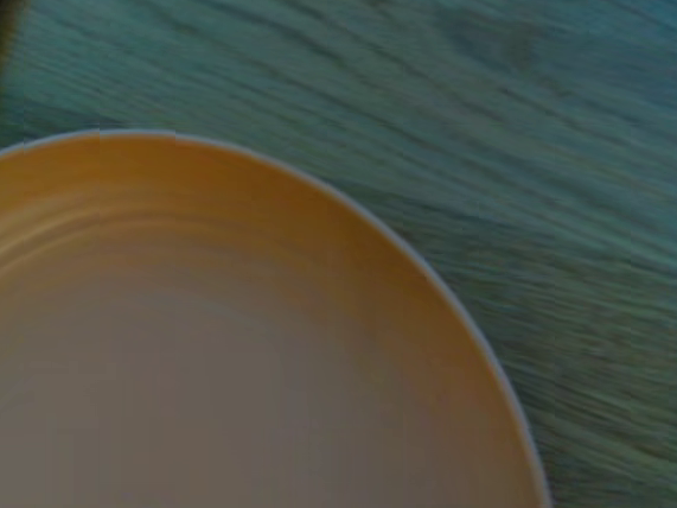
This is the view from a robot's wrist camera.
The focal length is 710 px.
Q: Can you tell how far the spot at pixel (625, 235) is from the camera?
A: 17.4 cm
Q: Can you tell how far the spot at pixel (8, 114) is from the camera?
A: 20.4 cm
Q: Can you tell how far the spot at pixel (487, 237) is from the camera?
A: 17.9 cm
Q: Can you tell how far the spot at pixel (19, 17) is from the camera?
A: 20.7 cm
Q: Can you tell how far the spot at pixel (144, 102) is from the camera?
A: 19.8 cm
Q: Can you tell how far the spot at pixel (498, 283) is from the camera?
A: 17.8 cm
